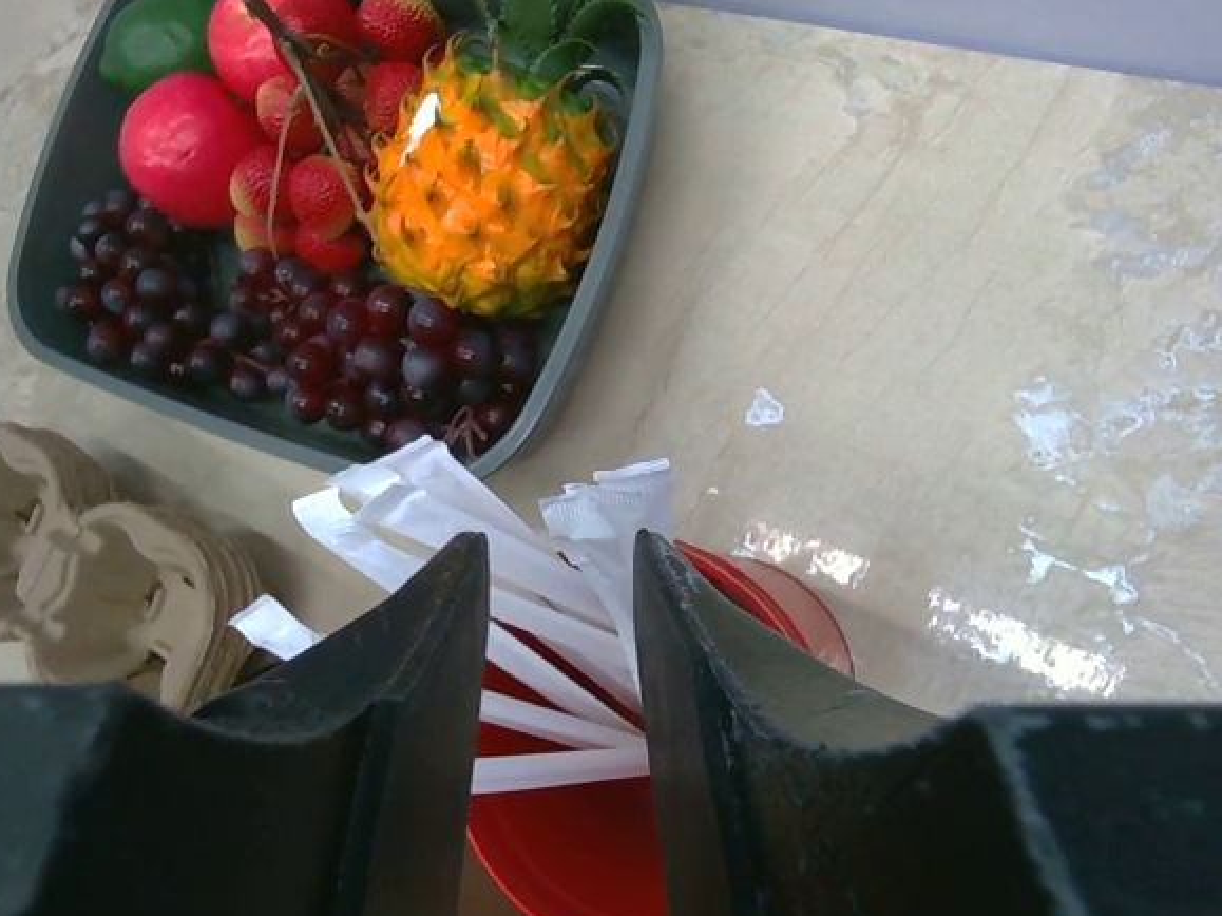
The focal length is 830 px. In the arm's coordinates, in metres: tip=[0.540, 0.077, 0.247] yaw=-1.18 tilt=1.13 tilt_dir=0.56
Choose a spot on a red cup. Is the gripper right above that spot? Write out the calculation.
Red cup: at (575, 849)
Where the gripper would land: (742, 601)
Error right in the image: about -0.038 m
Error up in the image: about -0.079 m
Image right, in the arm's axes = (cos(yaw), sin(yaw)) = (cos(-1.18), sin(-1.18)) = (0.381, -0.925)
Image up, in the arm's axes = (-sin(yaw), cos(yaw)) = (0.925, 0.381)
Move = error right * image right + error up * image up = -0.038 * (0.381, -0.925) + (-0.079) * (0.925, 0.381) = (-0.088, 0.005) m
Goal = tip + move = (0.540, 0.077) + (-0.088, 0.005) = (0.452, 0.082) m
Length of the move = sqrt((-0.088)^2 + 0.005^2) = 0.088 m
Lined up (within 0.02 m)? 0.088 >= 0.02, so no
